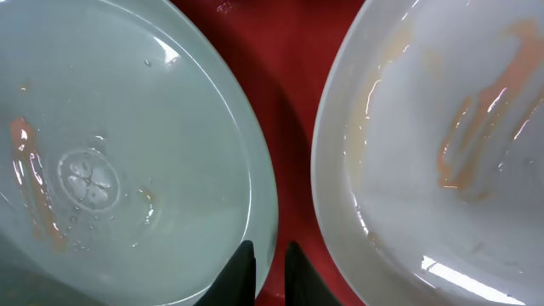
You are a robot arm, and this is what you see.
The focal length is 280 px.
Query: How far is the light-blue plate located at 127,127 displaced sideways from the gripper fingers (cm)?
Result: Left: 5.8 cm.
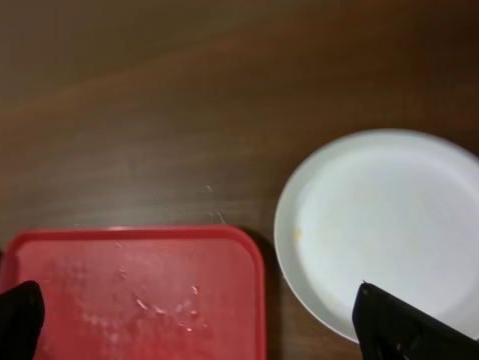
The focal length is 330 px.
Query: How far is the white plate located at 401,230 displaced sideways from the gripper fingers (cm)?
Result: Right: 17.6 cm.
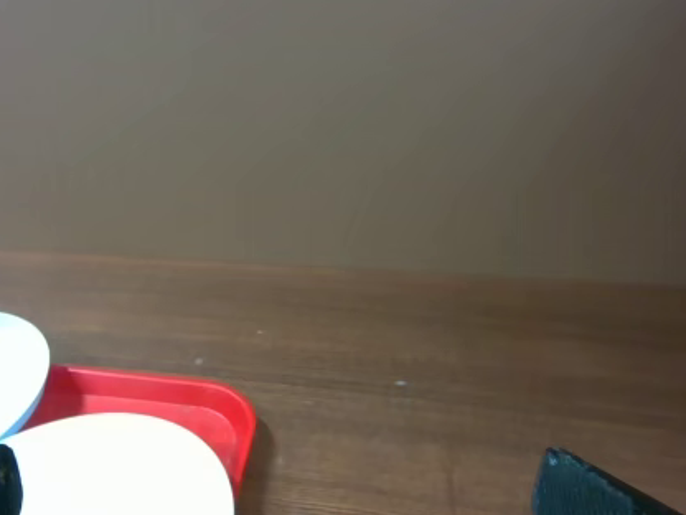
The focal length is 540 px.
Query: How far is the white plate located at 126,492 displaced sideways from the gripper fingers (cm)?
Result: Left: 9.0 cm.
